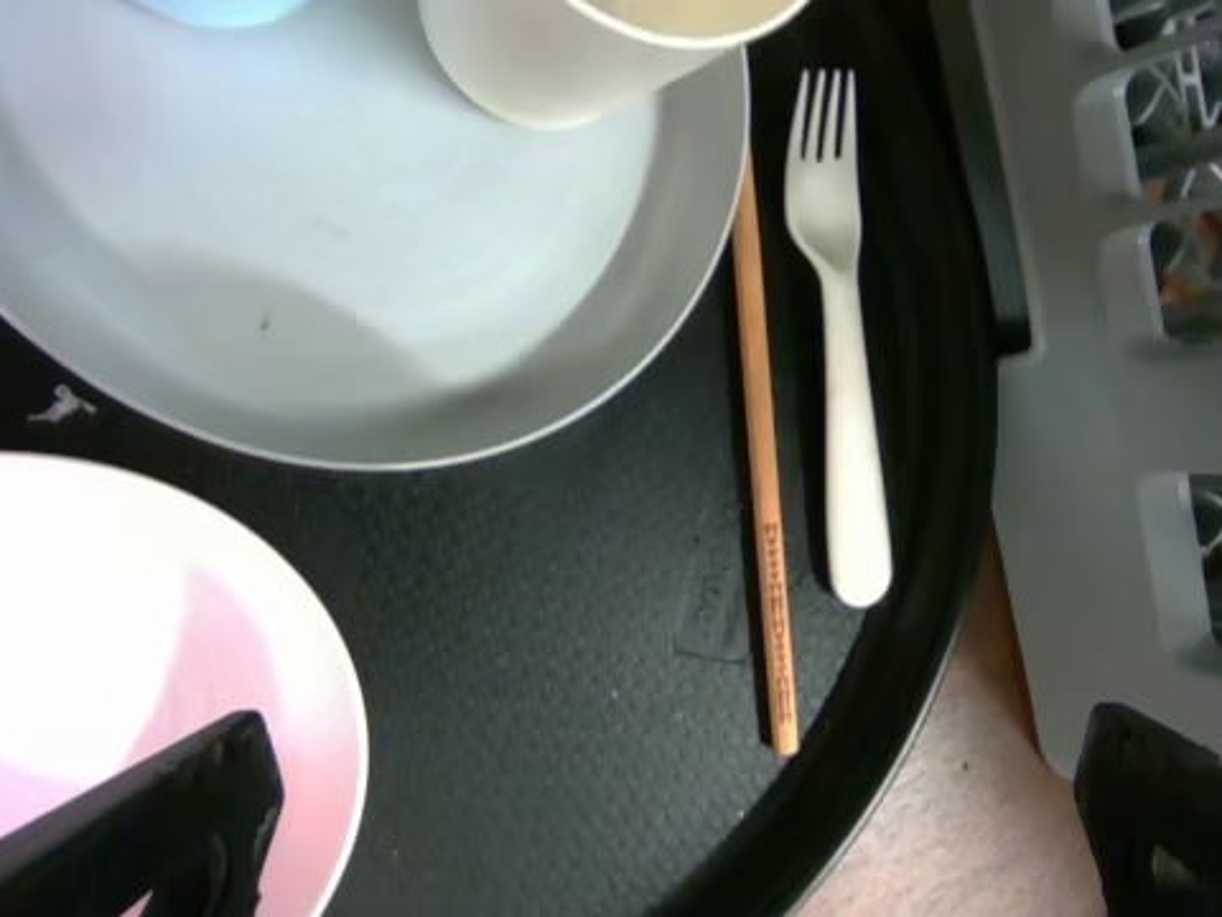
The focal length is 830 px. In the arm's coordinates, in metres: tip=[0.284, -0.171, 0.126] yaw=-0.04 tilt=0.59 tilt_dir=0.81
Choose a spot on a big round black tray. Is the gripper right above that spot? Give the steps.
Big round black tray: at (533, 576)
Going straight down, the gripper lands at: (475, 573)
Offset right in the picture ≈ 0.015 m
Offset up in the picture ≈ -0.001 m
Picture right, in the arm's axes = (cos(yaw), sin(yaw)) = (cos(-0.04), sin(-0.04)) = (0.999, -0.040)
Picture up, in the arm's axes = (-sin(yaw), cos(yaw)) = (0.040, 0.999)
Move = offset right * picture right + offset up * picture up = 0.015 * (0.999, -0.040) + (-0.001) * (0.040, 0.999) = (0.015, -0.002) m
New position = tip + move = (0.284, -0.171) + (0.015, -0.002) = (0.299, -0.173) m
Length of the move = sqrt(0.015^2 + (-0.002)^2) = 0.015 m
Lined up (within 0.02 m)? 0.015 < 0.02, so yes
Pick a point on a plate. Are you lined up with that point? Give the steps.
Plate: at (357, 276)
Going straight down, the gripper lands at: (475, 573)
Offset right in the picture ≈ -0.030 m
Offset up in the picture ≈ 0.075 m
Picture right, in the arm's axes = (cos(yaw), sin(yaw)) = (cos(-0.04), sin(-0.04)) = (0.999, -0.040)
Picture up, in the arm's axes = (-sin(yaw), cos(yaw)) = (0.040, 0.999)
Move = offset right * picture right + offset up * picture up = -0.030 * (0.999, -0.040) + 0.075 * (0.040, 0.999) = (-0.027, 0.076) m
New position = tip + move = (0.284, -0.171) + (-0.027, 0.076) = (0.257, -0.095) m
Length of the move = sqrt((-0.027)^2 + 0.076^2) = 0.081 m
Lined up (within 0.02 m)? 0.081 >= 0.02, so no
